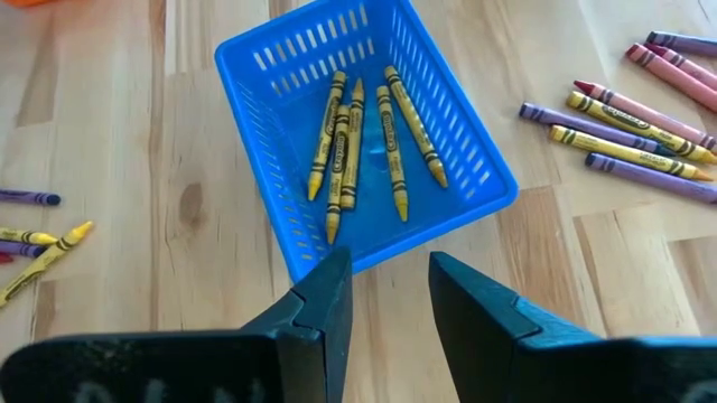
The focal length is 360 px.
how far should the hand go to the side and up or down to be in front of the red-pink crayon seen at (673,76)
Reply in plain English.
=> Aligning the claw with the red-pink crayon seen at (673,76) in the gripper's own frame takes 7.1 in to the right and 2.0 in up.
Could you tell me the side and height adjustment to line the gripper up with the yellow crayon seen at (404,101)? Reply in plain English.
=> Lining up the fingers on the yellow crayon seen at (404,101) means moving them 0.6 in to the right and 1.3 in up.
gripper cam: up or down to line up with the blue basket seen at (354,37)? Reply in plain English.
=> In this camera frame, the fingers aim at the blue basket seen at (354,37) once they move up.
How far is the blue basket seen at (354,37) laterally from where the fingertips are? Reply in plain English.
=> The lateral move that lines the hand up with the blue basket seen at (354,37) is 0.7 in to the left.
